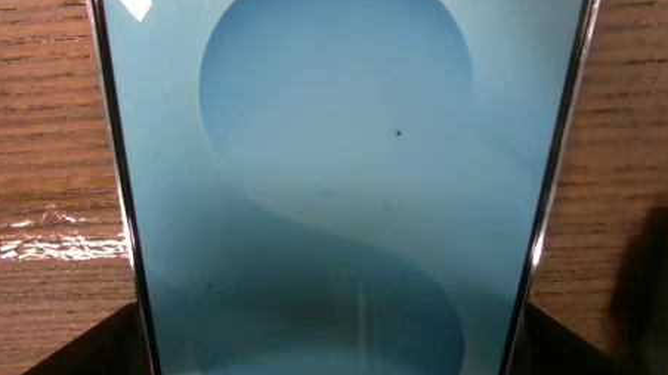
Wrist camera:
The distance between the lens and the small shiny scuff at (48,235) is 9.2 centimeters.
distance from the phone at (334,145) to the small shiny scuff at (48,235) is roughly 5.9 centimeters
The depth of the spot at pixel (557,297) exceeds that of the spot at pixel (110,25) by 2.7 centimeters.
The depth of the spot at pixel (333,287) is 9.1 centimeters.
